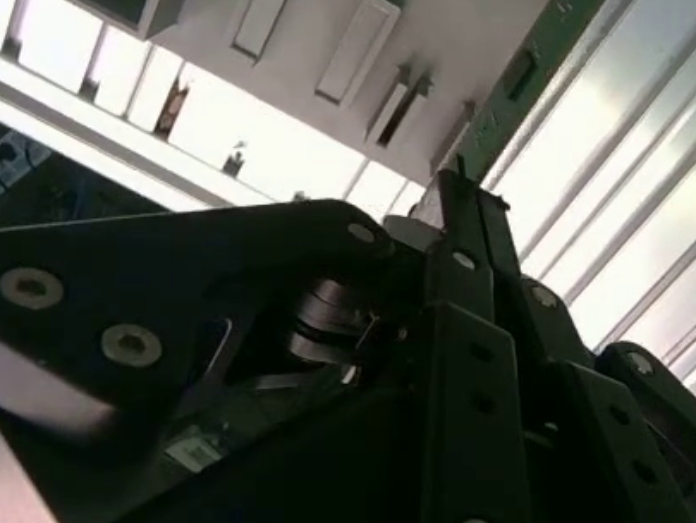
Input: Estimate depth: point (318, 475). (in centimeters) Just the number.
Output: 7.3
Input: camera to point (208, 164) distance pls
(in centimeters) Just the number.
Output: 37.0
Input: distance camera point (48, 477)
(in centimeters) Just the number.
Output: 7.0
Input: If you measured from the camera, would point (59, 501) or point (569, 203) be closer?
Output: point (59, 501)
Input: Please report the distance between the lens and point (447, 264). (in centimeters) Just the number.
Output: 11.9
